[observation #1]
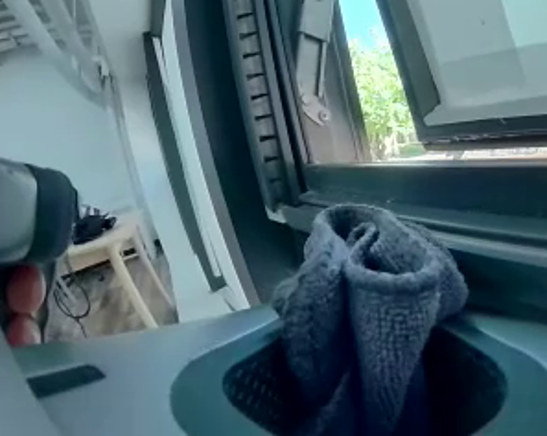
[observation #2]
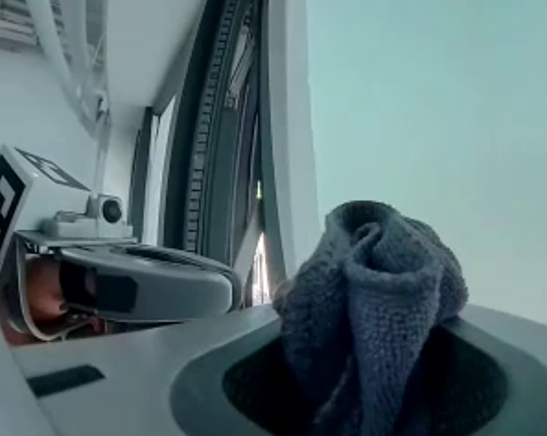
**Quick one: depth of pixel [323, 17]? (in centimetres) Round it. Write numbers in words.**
Thirty-seven centimetres.

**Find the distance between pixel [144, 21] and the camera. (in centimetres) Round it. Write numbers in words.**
Eighty-six centimetres.

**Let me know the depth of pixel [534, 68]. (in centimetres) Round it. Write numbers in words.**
Thirteen centimetres.

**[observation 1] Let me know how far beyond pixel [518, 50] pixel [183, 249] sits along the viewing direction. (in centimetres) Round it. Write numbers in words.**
Two hundred fifty centimetres.

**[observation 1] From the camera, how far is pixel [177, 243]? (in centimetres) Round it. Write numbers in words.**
Two hundred seventy-three centimetres.

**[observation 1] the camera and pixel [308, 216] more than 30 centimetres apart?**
No.

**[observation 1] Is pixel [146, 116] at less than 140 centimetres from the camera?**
No.

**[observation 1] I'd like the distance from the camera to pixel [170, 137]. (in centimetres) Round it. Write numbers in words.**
Two hundred ten centimetres.

